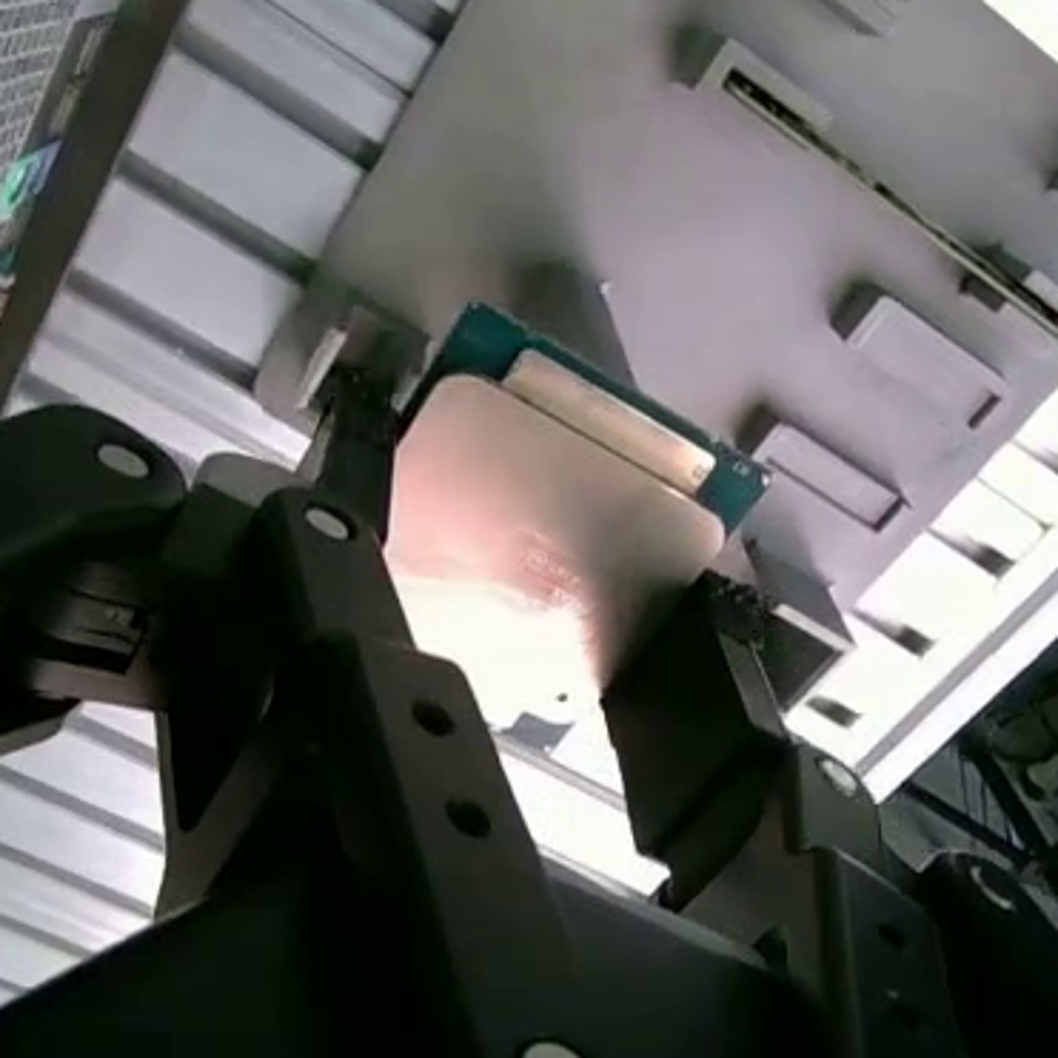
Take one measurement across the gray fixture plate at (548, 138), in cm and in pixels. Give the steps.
True span ~ 21.6 cm
Edges: (461, 15), (1057, 384)
Apparent span = sqrt((1057 - 461)**2 + (384 - 15)**2) = 701 px
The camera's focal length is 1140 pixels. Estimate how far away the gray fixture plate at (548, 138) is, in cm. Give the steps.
Distance = focal length * true span / apparent span = 1140 * 21.6 / 701 = 35.1 cm
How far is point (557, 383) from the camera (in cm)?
13.4
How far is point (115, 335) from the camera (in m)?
0.359
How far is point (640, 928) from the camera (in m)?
0.086
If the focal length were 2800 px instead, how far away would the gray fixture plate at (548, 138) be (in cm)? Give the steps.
Distance = focal length * true span / apparent span = 2800 * 21.6 / 701 = 86.3 cm
